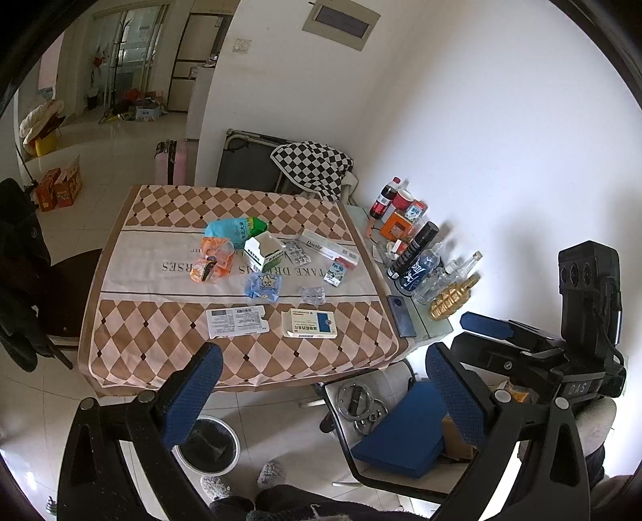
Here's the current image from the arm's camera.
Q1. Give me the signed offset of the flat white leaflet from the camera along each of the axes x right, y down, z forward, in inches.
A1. [-8.0, 4.6, 21.7]

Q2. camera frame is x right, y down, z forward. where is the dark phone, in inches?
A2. [10.2, 5.8, 30.5]

